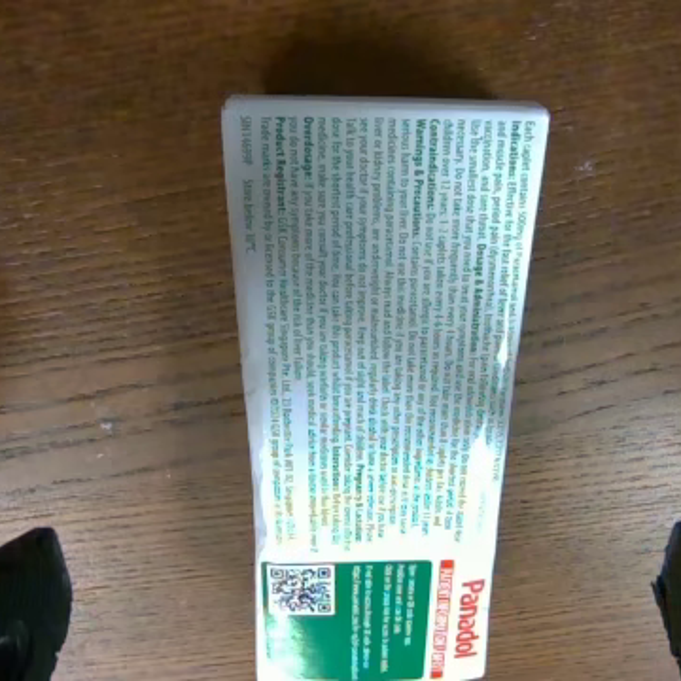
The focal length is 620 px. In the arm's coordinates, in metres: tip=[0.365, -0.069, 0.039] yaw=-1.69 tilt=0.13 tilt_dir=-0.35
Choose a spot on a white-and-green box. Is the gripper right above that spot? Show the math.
White-and-green box: pixel (388, 379)
Where the gripper would land: (363, 486)
Offset right in the image: about 0.004 m
Offset up in the image: about 0.022 m
Image right, in the arm's axes = (cos(yaw), sin(yaw)) = (cos(-1.69), sin(-1.69)) = (-0.119, -0.993)
Image up, in the arm's axes = (-sin(yaw), cos(yaw)) = (0.993, -0.119)
Move = offset right * image right + offset up * image up = 0.004 * (-0.119, -0.993) + 0.022 * (0.993, -0.119) = (0.021, -0.007) m
Goal = tip + move = (0.365, -0.069) + (0.021, -0.007) = (0.386, -0.076) m
Length of the move = sqrt(0.021^2 + (-0.007)^2) = 0.022 m
Lined up (within 0.02 m)? 0.022 >= 0.02, so no
